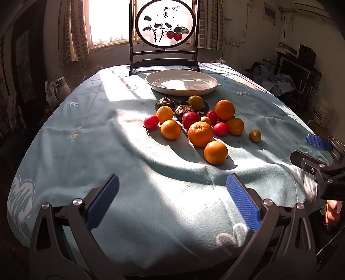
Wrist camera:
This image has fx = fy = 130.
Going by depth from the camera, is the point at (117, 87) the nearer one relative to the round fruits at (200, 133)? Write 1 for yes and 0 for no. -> 0
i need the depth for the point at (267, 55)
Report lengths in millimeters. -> 1094 millimeters
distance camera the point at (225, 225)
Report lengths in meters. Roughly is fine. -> 0.12 meters
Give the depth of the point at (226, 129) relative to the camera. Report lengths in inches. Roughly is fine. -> 10 inches
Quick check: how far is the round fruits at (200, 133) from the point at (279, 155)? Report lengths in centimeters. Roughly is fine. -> 19 centimeters
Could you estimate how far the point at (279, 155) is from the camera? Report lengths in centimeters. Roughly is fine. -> 21 centimeters
